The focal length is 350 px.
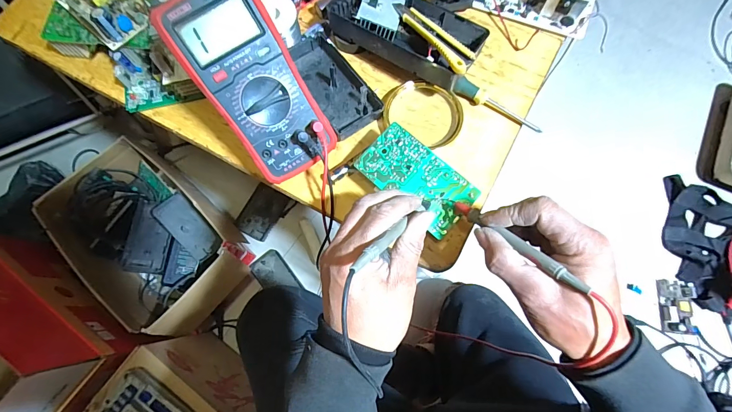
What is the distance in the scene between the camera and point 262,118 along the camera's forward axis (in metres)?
0.34

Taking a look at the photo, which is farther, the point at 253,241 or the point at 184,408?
the point at 253,241

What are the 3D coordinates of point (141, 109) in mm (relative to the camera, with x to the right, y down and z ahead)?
(-267, -115, 416)

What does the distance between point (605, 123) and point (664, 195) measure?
0.24 metres

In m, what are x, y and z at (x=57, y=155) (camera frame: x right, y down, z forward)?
(-0.853, -0.141, 0.966)

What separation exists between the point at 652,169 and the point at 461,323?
0.73m

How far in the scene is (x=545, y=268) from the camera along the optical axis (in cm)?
25.5

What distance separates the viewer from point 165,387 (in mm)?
564

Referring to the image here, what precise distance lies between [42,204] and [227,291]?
1.407ft

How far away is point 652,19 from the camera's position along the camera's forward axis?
3.437 feet

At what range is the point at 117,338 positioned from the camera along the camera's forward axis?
2.172 ft

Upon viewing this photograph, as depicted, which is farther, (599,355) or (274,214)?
(274,214)

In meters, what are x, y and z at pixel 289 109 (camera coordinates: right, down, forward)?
(-0.076, -0.095, 0.345)

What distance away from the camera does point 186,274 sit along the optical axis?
0.79 m

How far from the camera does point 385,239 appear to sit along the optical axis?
0.856 ft

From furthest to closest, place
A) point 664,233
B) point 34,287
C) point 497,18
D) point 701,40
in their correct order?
1. point 701,40
2. point 664,233
3. point 34,287
4. point 497,18

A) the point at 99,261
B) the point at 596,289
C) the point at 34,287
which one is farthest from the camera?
the point at 99,261

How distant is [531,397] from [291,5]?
1.977 ft

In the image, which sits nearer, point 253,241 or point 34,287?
point 34,287

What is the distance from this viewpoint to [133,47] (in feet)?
1.33

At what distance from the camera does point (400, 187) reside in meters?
0.35

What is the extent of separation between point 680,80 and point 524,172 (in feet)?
1.58

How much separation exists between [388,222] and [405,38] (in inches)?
9.52
